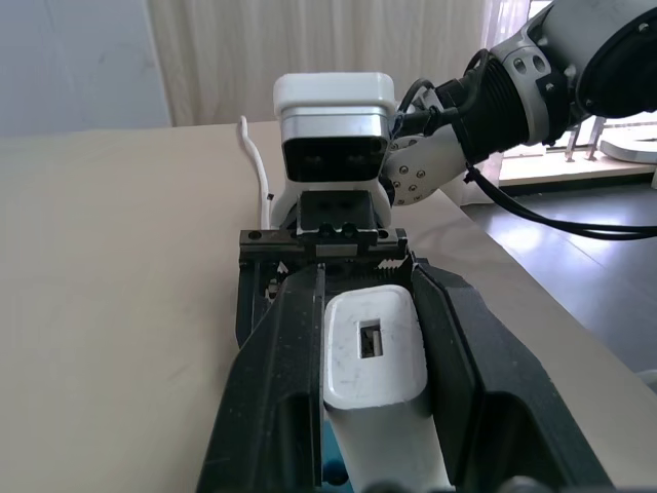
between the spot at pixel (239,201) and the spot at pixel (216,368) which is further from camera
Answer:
the spot at pixel (239,201)
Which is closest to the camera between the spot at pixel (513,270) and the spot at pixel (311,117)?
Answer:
the spot at pixel (311,117)
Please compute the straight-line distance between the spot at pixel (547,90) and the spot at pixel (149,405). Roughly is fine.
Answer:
~27 cm
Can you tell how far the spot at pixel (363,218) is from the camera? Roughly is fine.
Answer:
~18 cm
